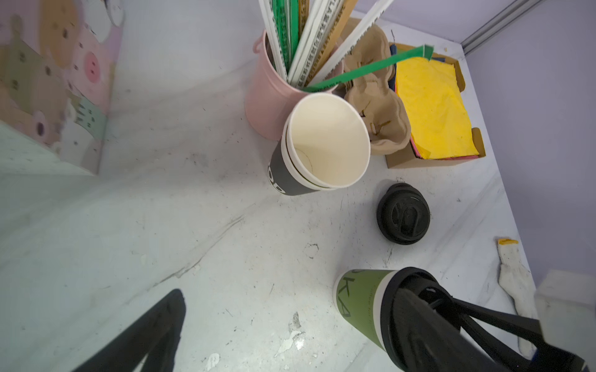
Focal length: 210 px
Along the approach vector, what's the offset from the TCP to the green paper cup @ <357, 303>?
(1) 0.05 m
(2) 0.18 m
(3) 0.09 m
(4) 0.03 m
(3) 0.09 m
Need the left-right offset of the green paper cup @ <357, 303> wrt the fingertips.
(1) left 0.07 m
(2) right 0.07 m
(2) right 0.07 m
How far should the fingers shift up or down, in the wrist frame, to be in line with the green paper cup @ <357, 303>?
(1) down 0.13 m
(2) up 0.13 m
(1) down 0.13 m
